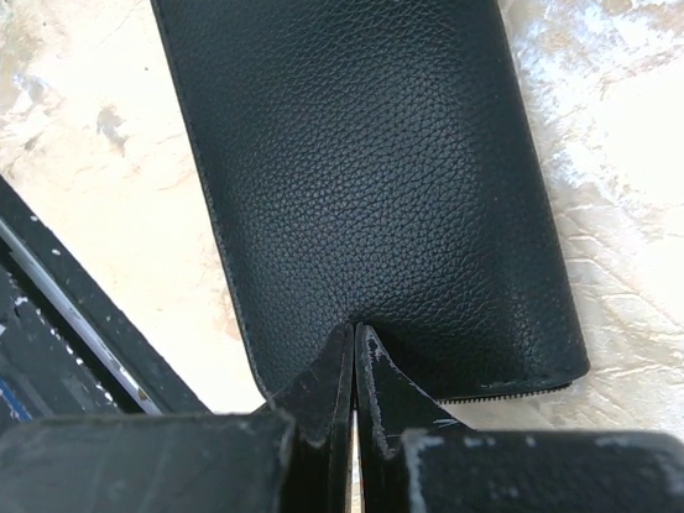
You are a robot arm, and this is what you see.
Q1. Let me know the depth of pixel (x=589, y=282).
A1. 5.7 in

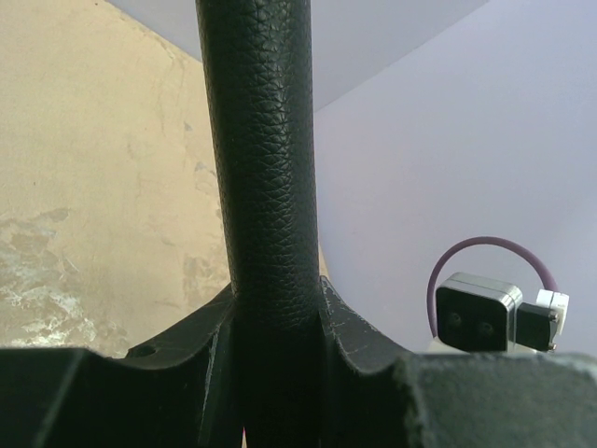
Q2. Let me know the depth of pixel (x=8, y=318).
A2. 11.6 in

